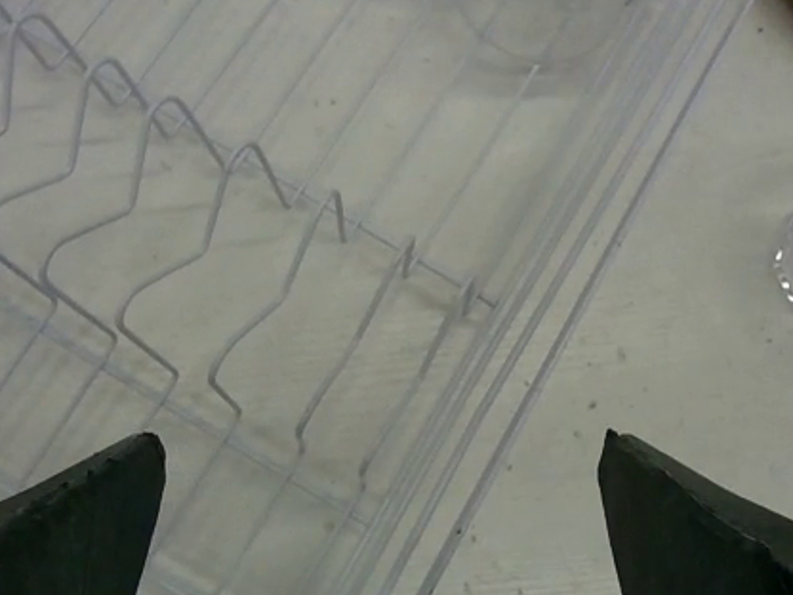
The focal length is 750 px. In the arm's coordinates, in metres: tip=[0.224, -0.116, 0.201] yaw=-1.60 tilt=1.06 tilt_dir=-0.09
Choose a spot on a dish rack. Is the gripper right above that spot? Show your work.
Dish rack: pixel (195, 174)
Spot straight below the gripper: (347, 513)
Gap right in the image: about -0.075 m
Gap up in the image: about 0.154 m
Image right, in the arm's axes = (cos(yaw), sin(yaw)) = (cos(-1.60), sin(-1.60)) = (-0.029, -1.000)
Image up, in the arm's axes = (-sin(yaw), cos(yaw)) = (1.000, -0.029)
Move = gap right * image right + gap up * image up = -0.075 * (-0.029, -1.000) + 0.154 * (1.000, -0.029) = (0.156, 0.071) m
Goal = tip + move = (0.224, -0.116) + (0.156, 0.071) = (0.380, -0.045) m
Distance to move = sqrt(0.156^2 + 0.071^2) = 0.171 m
Lined up (within 0.02 m)? 0.171 >= 0.02, so no
